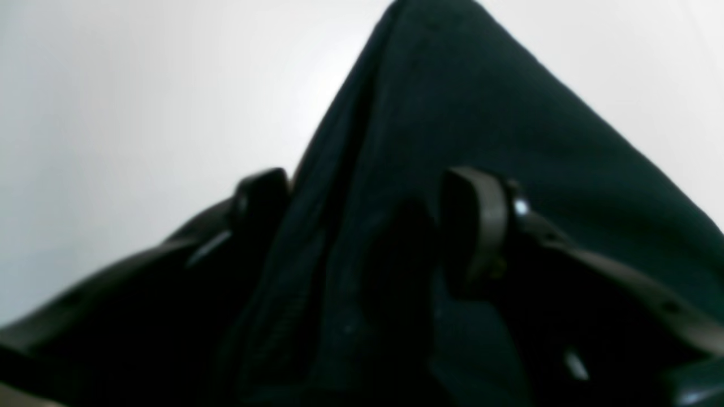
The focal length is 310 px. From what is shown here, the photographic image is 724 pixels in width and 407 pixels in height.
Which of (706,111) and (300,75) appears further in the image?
(706,111)

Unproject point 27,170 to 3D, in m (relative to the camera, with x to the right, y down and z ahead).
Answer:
(-0.114, -0.012, 0.100)

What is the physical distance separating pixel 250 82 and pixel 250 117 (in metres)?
0.015

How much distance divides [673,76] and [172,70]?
10.87 inches

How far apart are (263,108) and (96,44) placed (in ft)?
0.199

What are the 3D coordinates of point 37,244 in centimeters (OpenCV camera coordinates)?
(-10.9, 1.2, 9.9)

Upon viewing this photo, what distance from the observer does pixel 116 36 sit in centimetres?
11.0

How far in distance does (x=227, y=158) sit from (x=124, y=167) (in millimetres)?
34

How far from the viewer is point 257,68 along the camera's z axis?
123 mm

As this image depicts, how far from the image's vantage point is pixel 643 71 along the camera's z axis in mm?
181

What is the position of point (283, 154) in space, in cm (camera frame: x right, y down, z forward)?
(-3.4, -2.1, 12.1)

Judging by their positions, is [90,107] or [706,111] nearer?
[90,107]

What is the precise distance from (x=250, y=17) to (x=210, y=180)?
6.8cm

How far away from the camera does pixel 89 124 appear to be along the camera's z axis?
10.6 centimetres

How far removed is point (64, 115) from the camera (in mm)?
104

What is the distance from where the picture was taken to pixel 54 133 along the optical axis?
10.3cm

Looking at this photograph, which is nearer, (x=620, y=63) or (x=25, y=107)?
(x=25, y=107)

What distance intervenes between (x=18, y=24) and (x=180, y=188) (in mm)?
77

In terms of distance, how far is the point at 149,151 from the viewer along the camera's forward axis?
0.110 metres

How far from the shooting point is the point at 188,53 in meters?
0.116

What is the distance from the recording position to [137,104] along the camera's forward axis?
11.0 cm
